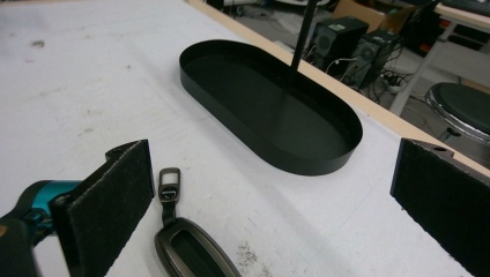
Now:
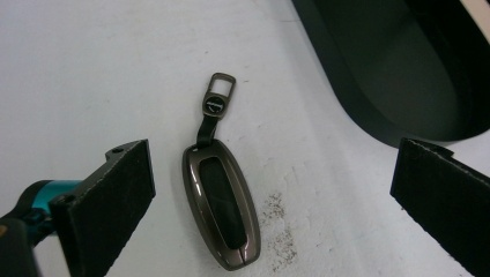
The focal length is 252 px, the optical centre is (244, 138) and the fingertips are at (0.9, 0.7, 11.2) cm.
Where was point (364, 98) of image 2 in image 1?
[277, 149]
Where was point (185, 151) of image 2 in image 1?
[155, 237]
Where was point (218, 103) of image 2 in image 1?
[171, 190]
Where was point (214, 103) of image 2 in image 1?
[168, 191]
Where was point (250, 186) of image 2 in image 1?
[220, 245]
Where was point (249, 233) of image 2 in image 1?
out of view
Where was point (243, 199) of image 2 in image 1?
[220, 257]
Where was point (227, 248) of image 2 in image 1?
out of view
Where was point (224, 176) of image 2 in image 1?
[196, 243]
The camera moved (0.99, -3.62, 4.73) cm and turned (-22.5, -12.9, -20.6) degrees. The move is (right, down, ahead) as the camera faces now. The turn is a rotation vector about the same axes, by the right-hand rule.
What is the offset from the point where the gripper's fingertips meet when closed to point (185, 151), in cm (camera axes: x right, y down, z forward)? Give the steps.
Same point in image 1: (155, 237)
Lens distortion: small
Corrected for the turn = (155, 237) rotated by (22.5, 12.9, 20.6) degrees = (208, 109)
Parallax in y = 109 − 151 = -42 px
Pixels from centre = 109 − 138 = -29 px
Depth = (focal length × move down − pixels from centre × move ahead) ÷ parallax = (252 × (-3.62) − (-29) × 4.73) ÷ (-42) = (-912.24 − (-137.17)) ÷ (-42) = -775.07 ÷ (-42) = 18.5 cm
Right of the camera = (x − centre x) × depth ÷ focal length = (185 − 244) × 18.5 ÷ 252 = -4.3 cm
Down from the camera = (y − centre y) × depth ÷ focal length = (151 − 138) × 18.5 ÷ 252 = 1.0 cm
Offset = (right, down, depth) − fingertips = (-4.3, 1.0, 18.5) − (0.9, 0.7, 11.2) = (-5.2, 0.3, 7.3) cm
Is that point where the fingertips would close? no
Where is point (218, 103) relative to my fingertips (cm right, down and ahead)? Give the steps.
Same point in image 1: (171, 190)
Lens distortion: small
Corrected for the turn = (171, 190) rotated by (22.5, 12.9, 20.6) degrees = (233, 73)
Parallax in y = 73 − 103 = -30 px
Pixels from centre = 73 − 138 = -65 px
Depth = (focal length × move down − pixels from centre × move ahead) ÷ parallax = (252 × (-3.62) − (-65) × 4.73) ÷ (-30) = (-912.24 − (-307.45)) ÷ (-30) = -604.79 ÷ (-30) = 20.2 cm
Right of the camera = (x − centre x) × depth ÷ focal length = (218 − 244) × 20.2 ÷ 252 = -2.1 cm
Down from the camera = (y − centre y) × depth ÷ focal length = (103 − 138) × 20.2 ÷ 252 = -2.8 cm
Offset = (right, down, depth) − fingertips = (-2.1, -2.8, 20.2) − (0.9, 0.7, 11.2) = (-3.0, -3.5, 9.0) cm
Is that point where the fingertips would close? no
